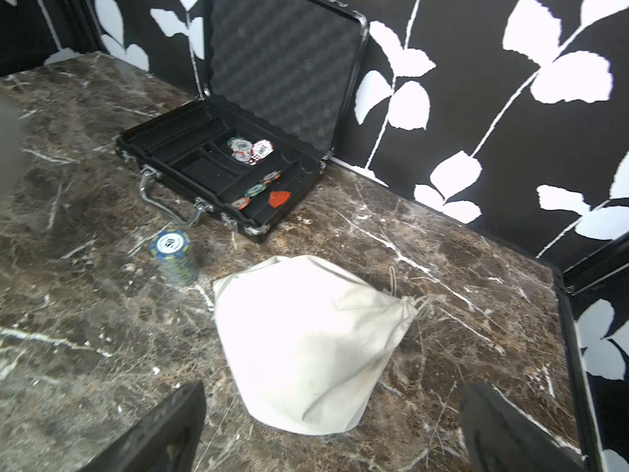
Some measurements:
Operator: Please determine how far apart the spot at pixel <473, 154> and the spot at pixel <56, 350> are. Give it in cm.
Robot: Around 64 centimetres.
Operator: Which is farther away in this picture, the spot at pixel <473, 154> or the spot at pixel <470, 308>?
Robot: The spot at pixel <473, 154>.
Operator: Work out how far the spot at pixel <271, 156> is from the camera's viewpoint. Give it in cm.
Robot: Around 52 centimetres.
Operator: Of the two, the spot at pixel <398, 74> and the spot at pixel <311, 382>, which is closest to the camera?
Robot: The spot at pixel <311, 382>.
Operator: Measure the spot at pixel <271, 156> to the spot at pixel <574, 59>, straight line. Give it in cm.
Robot: Around 47 centimetres.
Operator: Say the depth of the spot at pixel <56, 350>. Give it in cm.
Robot: Around 29 centimetres.
